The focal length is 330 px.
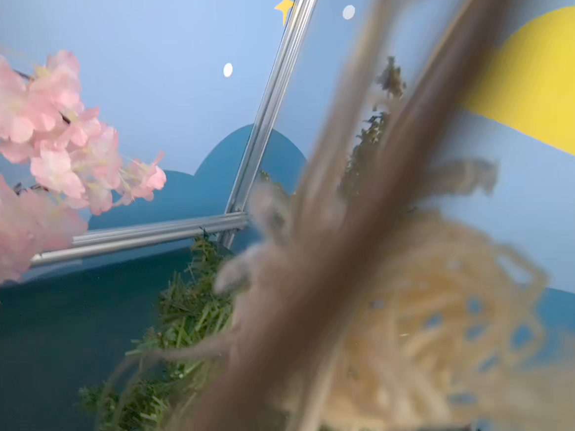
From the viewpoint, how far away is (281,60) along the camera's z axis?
78.4cm

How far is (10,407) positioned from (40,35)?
423 millimetres

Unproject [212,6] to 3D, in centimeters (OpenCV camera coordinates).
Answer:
(-13.3, -33.4, 59.4)

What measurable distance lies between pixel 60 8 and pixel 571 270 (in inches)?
33.52

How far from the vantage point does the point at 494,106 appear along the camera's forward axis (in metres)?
0.637

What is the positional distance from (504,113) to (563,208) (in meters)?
0.177

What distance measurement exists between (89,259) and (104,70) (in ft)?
1.036

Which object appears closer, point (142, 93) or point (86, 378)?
point (86, 378)

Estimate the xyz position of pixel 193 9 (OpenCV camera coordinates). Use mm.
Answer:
(-159, -316, 567)

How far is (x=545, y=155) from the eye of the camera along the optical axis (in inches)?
24.11

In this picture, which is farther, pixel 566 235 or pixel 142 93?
pixel 566 235

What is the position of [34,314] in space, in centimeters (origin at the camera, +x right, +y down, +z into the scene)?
(-37.5, 13.7, 44.3)

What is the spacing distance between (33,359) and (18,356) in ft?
0.061

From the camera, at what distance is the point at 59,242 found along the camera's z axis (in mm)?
209

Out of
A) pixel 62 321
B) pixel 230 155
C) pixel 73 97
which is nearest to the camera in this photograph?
pixel 73 97

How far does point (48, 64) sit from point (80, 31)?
0.289 metres

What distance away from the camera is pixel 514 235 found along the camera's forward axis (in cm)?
64.1

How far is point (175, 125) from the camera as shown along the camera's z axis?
0.640 m

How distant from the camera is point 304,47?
0.776 m

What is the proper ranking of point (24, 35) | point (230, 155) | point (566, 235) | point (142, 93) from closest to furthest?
point (24, 35) → point (142, 93) → point (566, 235) → point (230, 155)

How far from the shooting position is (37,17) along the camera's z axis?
394 millimetres

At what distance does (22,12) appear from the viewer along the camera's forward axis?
380mm

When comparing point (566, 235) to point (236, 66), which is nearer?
point (566, 235)
